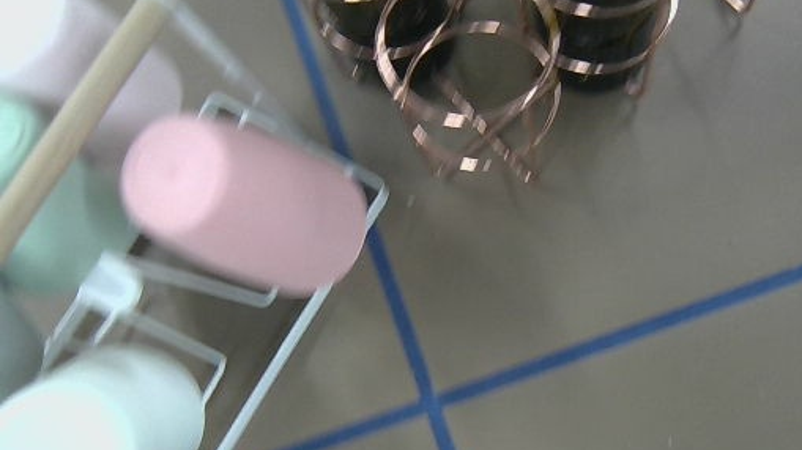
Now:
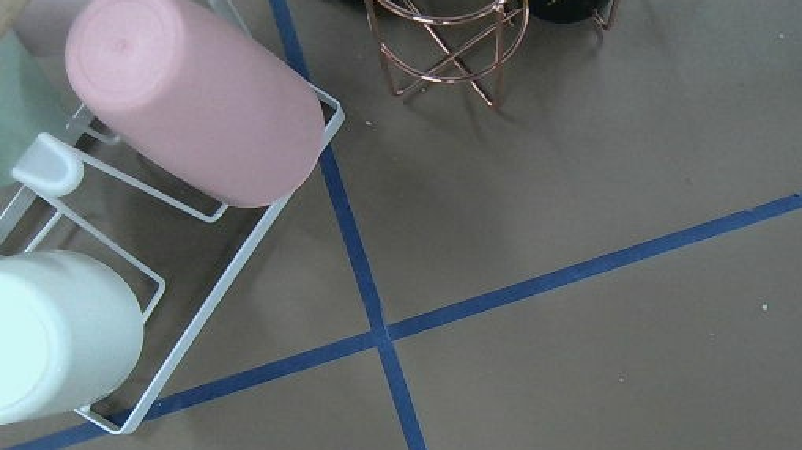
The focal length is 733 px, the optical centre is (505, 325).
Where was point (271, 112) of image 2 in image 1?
[313, 213]
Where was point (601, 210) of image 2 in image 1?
[640, 275]
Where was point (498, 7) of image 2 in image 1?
[528, 99]
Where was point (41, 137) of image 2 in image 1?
[104, 255]
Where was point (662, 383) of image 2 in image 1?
[708, 447]
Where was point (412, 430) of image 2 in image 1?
out of view
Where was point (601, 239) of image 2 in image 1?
[641, 304]
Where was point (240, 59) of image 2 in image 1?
[282, 170]
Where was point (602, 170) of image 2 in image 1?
[640, 235]
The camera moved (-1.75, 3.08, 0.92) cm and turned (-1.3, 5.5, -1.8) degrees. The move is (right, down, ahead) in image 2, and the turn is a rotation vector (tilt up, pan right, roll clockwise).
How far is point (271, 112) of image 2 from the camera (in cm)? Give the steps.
Match in image 1: (313, 213)
Lens distortion: small
Without the rotation = (313, 213) rotated by (1.3, -5.5, 1.8) degrees = (239, 185)
Shift in y = 185 − 112 = 73 px
Pixels from centre = 185 − 325 = -140 px
Depth = (focal length × move down − pixels from centre × move ahead) ÷ shift = (733 × 3.08 − (-140) × 0.92) ÷ 73 = (2257.64 − (-128.8)) ÷ 73 = 2386.44 ÷ 73 = 32.7 cm
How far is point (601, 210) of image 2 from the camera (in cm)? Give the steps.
Match in image 1: (640, 275)
Lens distortion: small
Without the rotation = (640, 275) rotated by (1.3, -5.5, 1.8) degrees = (570, 262)
Shift in y = 262 − 210 = 52 px
Pixels from centre = 262 − 325 = -63 px
Depth = (focal length × move down − pixels from centre × move ahead) ÷ shift = (733 × 3.08 − (-63) × 0.92) ÷ 52 = (2257.64 − (-57.96)) ÷ 52 = 2315.6 ÷ 52 = 44.5 cm
